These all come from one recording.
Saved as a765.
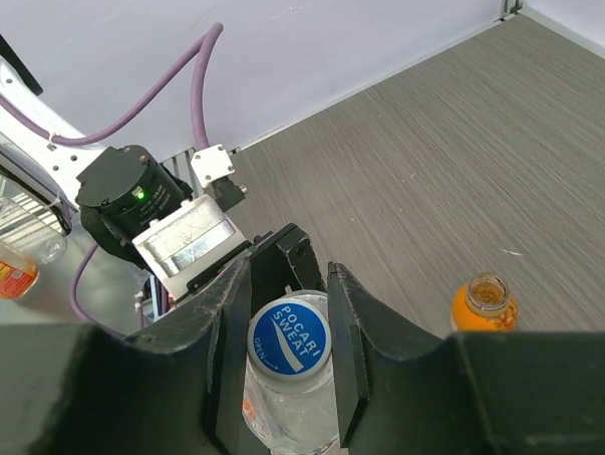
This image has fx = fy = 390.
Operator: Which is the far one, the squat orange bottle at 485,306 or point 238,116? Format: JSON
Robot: {"estimate": "point 238,116"}
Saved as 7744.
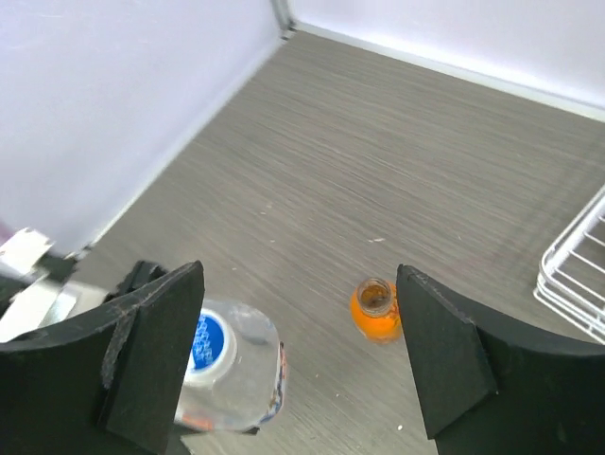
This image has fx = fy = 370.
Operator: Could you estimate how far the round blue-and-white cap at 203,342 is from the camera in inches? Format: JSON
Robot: {"estimate_in": 7.2}
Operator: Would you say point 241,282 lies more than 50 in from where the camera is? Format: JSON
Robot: {"estimate": false}
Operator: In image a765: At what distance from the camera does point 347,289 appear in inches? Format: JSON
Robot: {"estimate_in": 4.3}
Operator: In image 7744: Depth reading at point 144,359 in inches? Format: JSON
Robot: {"estimate_in": 3.8}
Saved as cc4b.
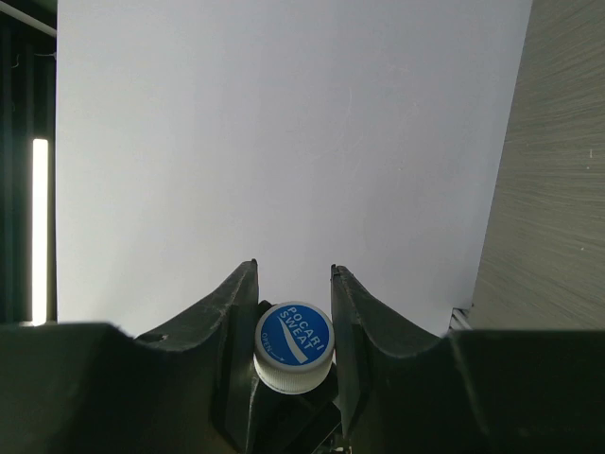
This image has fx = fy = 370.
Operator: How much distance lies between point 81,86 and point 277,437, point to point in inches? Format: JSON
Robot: {"estimate_in": 34.0}
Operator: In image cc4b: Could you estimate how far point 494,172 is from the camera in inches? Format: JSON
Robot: {"estimate_in": 29.9}
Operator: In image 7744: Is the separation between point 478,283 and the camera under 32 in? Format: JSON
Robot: {"estimate": true}
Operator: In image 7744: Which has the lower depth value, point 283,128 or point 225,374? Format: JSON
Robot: {"estimate": "point 225,374"}
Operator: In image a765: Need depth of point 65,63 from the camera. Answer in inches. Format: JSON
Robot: {"estimate_in": 24.6}
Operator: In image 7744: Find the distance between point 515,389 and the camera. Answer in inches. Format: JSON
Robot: {"estimate_in": 2.6}
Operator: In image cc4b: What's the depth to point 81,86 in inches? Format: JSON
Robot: {"estimate_in": 31.1}
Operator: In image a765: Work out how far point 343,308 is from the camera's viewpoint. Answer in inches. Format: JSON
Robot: {"estimate_in": 3.7}
